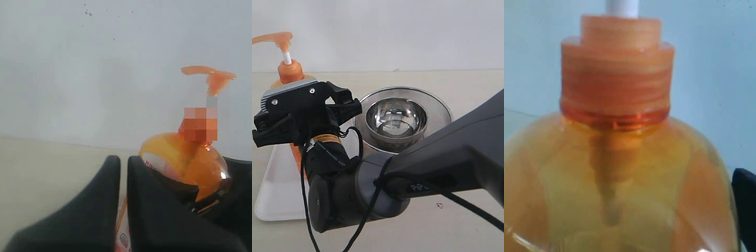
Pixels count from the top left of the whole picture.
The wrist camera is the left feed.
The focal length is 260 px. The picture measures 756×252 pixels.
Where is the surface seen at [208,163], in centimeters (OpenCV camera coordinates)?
(7.8, 3.5, 24.6)

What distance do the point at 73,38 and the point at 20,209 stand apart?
13.56 inches

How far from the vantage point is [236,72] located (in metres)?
0.654

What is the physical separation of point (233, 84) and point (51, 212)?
0.529 metres

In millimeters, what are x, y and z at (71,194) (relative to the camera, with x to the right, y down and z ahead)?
(-95, 120, 462)

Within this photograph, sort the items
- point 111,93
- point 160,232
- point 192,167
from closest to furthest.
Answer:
point 160,232, point 192,167, point 111,93

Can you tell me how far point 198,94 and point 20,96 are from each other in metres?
0.428

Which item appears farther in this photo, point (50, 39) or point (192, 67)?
point (192, 67)

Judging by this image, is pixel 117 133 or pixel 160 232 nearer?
pixel 160 232

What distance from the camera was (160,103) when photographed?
25.49 inches

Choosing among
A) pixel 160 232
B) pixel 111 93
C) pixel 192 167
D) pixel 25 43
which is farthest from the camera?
pixel 111 93

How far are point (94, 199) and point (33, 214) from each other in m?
0.363

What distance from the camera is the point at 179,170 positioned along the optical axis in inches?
9.60

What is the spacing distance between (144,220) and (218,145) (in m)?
0.729

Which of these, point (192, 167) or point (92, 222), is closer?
point (92, 222)

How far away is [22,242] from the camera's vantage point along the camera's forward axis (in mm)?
52

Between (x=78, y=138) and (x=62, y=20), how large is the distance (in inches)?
10.79

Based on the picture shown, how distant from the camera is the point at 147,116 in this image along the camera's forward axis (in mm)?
656

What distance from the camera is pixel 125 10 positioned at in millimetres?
538

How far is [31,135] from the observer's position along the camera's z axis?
24.09 inches

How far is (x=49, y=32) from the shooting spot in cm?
52.9

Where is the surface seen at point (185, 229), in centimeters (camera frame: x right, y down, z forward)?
(1.4, 2.4, 6.1)

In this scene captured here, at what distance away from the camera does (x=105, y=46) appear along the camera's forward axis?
56.2cm
